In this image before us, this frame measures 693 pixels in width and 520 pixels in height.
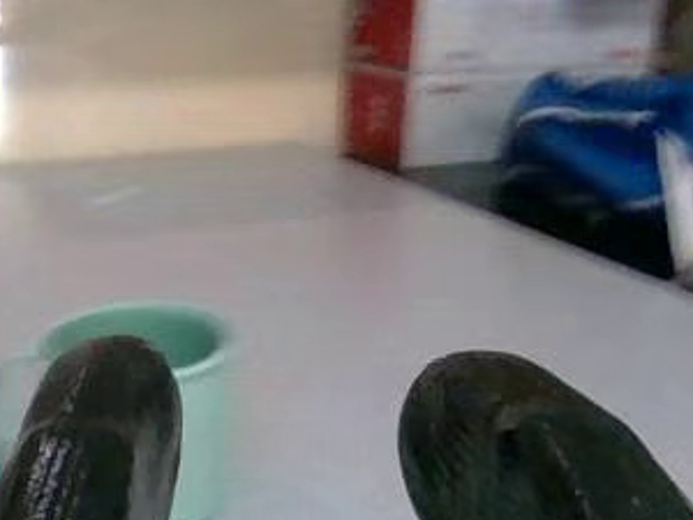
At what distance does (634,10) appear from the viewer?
1.126 m

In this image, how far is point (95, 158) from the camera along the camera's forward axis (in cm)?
102.5

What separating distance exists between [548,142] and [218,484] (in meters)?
0.602

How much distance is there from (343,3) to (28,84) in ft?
1.228

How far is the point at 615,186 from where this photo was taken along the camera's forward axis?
0.844 m

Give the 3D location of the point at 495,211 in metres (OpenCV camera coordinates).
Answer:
(0.136, -0.044, 0.905)

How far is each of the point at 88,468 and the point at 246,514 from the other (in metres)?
0.312

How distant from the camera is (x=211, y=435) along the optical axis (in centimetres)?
35.2

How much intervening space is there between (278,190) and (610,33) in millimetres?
462

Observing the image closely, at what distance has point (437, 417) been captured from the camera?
95 millimetres

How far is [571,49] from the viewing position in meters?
1.102

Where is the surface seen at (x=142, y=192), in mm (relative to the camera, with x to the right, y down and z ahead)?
(-194, -63, 873)

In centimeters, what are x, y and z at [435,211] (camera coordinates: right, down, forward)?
(7.8, -4.3, 87.2)

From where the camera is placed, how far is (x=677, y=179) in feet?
2.658

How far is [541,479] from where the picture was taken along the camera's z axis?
0.075 m

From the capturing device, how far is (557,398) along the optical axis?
0.278ft
